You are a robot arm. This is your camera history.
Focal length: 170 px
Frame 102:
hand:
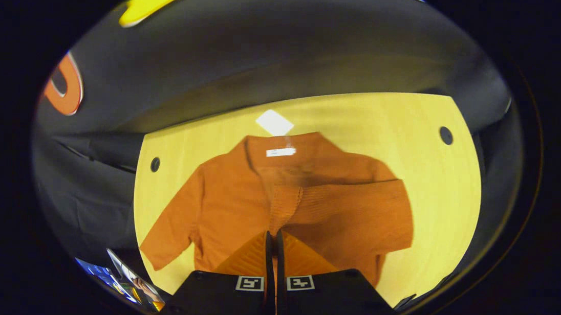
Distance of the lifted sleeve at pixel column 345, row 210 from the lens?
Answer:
10.2 inches from the camera.
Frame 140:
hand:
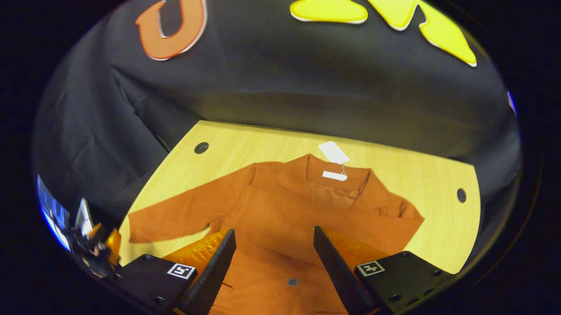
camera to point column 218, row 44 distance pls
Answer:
Its depth is about 9.5 inches.
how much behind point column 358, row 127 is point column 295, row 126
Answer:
Estimated 3.2 inches.
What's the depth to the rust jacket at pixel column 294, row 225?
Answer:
Somewhere near 11.5 inches.
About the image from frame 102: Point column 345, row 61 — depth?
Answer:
It's about 8.7 inches away.
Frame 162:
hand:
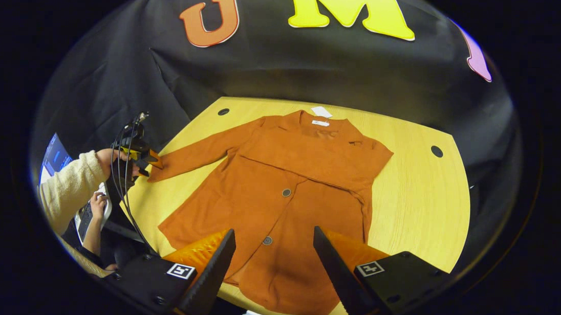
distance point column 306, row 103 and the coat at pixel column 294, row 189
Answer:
It's about 17.2 inches.
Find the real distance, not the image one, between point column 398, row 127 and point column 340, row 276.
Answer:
Around 23.5 inches, point to point.
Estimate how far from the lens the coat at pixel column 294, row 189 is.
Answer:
Roughly 14.4 inches.
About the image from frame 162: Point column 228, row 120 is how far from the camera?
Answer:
Point column 228, row 120 sits about 24.9 inches away.
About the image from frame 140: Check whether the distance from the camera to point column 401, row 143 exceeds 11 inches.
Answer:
yes
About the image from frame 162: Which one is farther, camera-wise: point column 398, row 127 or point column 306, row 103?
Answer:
It would be point column 306, row 103.
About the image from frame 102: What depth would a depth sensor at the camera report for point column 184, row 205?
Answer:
About 13.7 inches from the camera.
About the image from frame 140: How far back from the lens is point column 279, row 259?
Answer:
The camera is 10.0 inches from point column 279, row 259.
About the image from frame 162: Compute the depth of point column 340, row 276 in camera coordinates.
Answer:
It's about 2.8 inches away.
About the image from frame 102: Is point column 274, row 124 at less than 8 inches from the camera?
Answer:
no
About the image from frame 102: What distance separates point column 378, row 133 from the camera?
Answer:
I'd say 12.0 inches.
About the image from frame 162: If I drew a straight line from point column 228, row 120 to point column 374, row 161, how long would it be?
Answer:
Just about 21.8 inches.
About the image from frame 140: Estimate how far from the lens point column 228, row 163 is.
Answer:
About 17.6 inches from the camera.
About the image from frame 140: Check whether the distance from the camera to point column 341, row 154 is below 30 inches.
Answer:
yes
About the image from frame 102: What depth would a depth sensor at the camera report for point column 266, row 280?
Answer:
It's roughly 2.4 inches from the lens.
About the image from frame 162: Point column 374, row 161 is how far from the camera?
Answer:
The depth is 14.7 inches.
